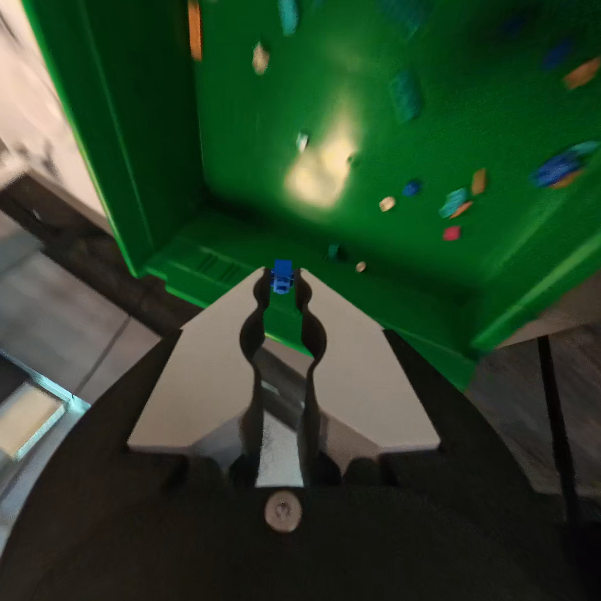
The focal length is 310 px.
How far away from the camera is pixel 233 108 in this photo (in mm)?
228

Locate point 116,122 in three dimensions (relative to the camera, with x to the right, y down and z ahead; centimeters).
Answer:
(-11.4, -11.0, 18.5)

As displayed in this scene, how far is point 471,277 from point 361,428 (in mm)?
229

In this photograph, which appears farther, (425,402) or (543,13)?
(543,13)

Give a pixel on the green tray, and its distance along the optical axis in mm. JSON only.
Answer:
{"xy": [142, 126], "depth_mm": 203}

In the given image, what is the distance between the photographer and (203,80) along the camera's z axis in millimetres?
222

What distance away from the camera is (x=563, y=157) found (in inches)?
6.87

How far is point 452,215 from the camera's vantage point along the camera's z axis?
223 millimetres

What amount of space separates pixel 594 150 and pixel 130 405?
246 mm

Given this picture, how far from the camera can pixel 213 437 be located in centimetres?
6.4

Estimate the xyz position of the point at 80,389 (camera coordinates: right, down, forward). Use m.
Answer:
(-1.544, 0.631, 2.075)

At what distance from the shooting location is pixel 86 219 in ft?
4.42

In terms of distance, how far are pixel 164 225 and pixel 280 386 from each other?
7.854 feet

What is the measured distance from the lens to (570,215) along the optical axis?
0.18 m

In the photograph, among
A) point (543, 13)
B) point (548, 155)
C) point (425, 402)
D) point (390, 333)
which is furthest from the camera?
point (548, 155)

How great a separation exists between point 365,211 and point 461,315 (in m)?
0.12

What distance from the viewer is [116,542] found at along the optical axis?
0.04 metres

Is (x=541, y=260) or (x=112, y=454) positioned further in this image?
(x=541, y=260)
